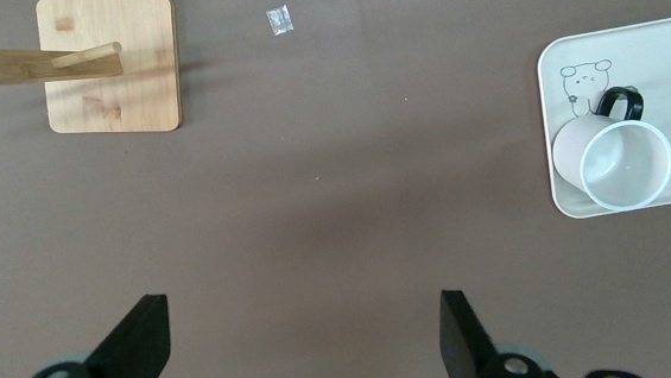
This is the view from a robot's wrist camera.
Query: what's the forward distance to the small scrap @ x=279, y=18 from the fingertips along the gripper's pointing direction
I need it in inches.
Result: 15.3 inches
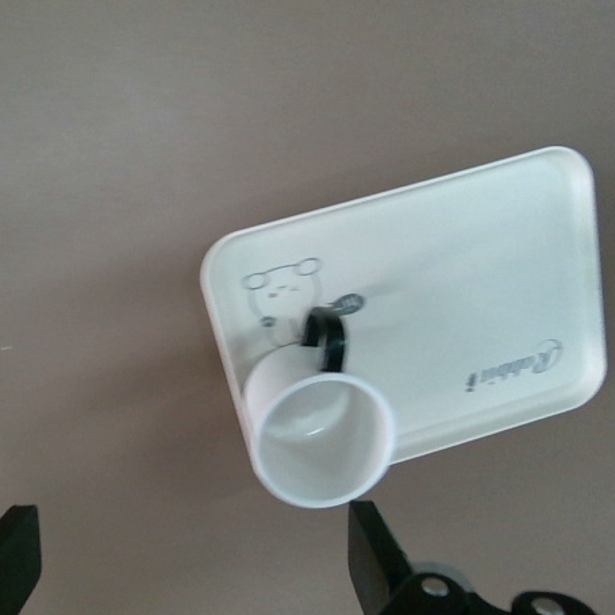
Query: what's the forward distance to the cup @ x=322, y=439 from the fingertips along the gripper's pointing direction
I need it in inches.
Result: 10.1 inches
